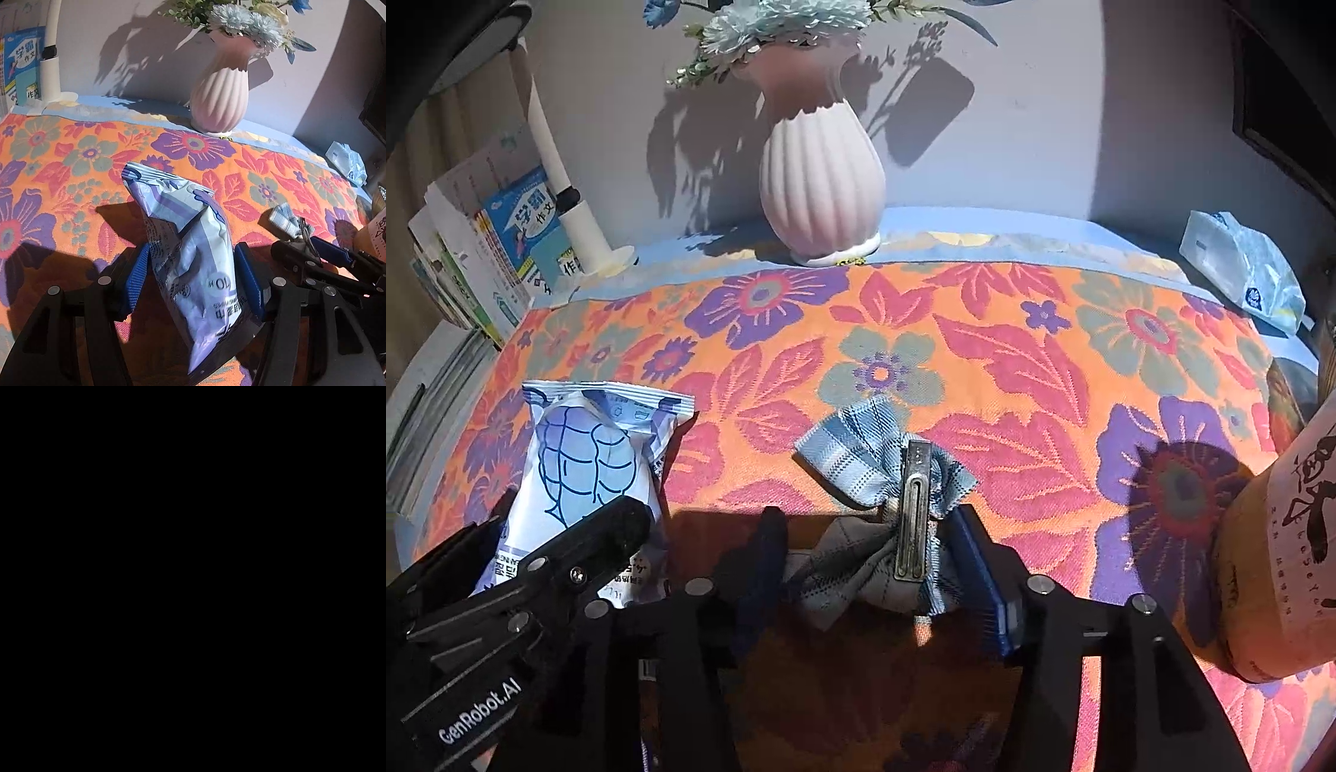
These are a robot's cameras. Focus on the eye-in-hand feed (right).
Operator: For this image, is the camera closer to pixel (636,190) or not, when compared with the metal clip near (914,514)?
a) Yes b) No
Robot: b
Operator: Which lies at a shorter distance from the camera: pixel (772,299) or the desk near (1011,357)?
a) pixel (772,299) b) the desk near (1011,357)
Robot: b
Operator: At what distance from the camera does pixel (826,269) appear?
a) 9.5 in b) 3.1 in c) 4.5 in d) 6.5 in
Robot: a
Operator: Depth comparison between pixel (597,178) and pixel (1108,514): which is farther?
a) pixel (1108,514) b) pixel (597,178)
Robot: b
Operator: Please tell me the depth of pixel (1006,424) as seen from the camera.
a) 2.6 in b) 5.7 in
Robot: b
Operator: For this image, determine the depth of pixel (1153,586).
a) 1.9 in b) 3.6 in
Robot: b
